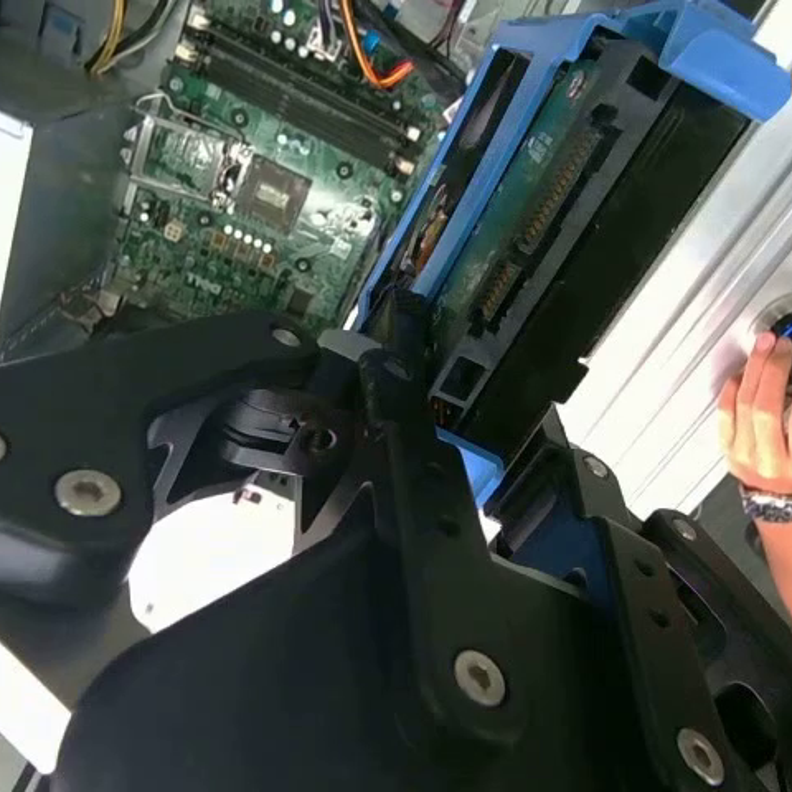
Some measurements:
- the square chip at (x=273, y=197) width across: 40 mm.
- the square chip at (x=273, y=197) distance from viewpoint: 449 mm.
